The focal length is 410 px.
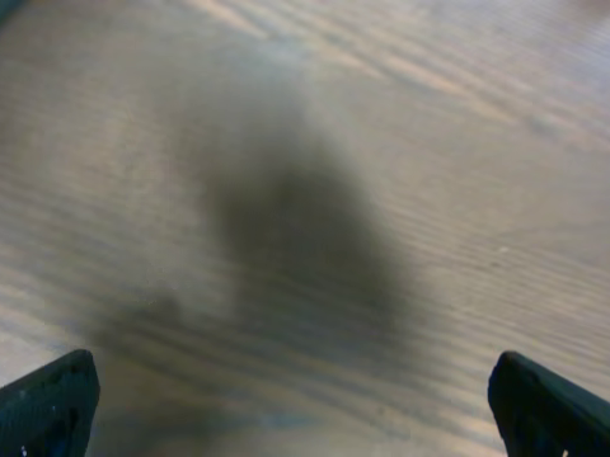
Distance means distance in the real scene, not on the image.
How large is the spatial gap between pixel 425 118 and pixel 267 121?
0.091 meters

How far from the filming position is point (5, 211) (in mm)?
165

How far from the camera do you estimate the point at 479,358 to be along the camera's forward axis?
0.631 ft

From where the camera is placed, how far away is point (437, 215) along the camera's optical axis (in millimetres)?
215

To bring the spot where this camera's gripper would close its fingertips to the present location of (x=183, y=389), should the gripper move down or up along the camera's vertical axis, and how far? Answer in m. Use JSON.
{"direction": "down", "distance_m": 0.029}

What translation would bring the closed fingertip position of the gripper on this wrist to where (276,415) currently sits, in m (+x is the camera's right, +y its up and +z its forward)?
(-0.007, -0.041, 0.068)

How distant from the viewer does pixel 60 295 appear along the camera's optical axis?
0.160 m

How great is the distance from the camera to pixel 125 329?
161 mm

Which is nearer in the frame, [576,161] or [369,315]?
[369,315]

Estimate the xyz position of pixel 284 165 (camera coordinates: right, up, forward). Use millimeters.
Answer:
(-10, 31, 204)

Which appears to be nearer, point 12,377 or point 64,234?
point 12,377

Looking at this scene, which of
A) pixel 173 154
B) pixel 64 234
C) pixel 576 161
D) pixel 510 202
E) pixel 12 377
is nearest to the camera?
pixel 12 377

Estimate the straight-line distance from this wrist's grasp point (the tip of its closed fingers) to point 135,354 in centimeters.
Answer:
9.1

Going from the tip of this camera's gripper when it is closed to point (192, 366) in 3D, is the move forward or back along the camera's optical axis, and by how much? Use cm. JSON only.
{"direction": "forward", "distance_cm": 6.7}

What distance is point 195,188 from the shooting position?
188 mm

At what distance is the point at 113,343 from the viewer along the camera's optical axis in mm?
158

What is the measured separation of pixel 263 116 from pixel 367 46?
0.084m

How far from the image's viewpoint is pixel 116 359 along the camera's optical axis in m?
0.156

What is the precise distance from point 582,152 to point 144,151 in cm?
25.3

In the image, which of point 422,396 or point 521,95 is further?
point 521,95

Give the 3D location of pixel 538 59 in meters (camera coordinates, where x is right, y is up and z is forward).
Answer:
(0.155, 0.113, 0.277)

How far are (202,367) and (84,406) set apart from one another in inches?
2.99

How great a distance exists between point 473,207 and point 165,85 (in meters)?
0.171

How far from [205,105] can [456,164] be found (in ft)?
0.453

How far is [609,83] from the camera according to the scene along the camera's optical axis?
0.934ft

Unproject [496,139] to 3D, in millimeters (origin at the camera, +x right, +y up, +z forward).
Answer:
(111, 52, 242)

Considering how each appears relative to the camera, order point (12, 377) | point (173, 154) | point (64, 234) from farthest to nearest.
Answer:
point (173, 154), point (64, 234), point (12, 377)
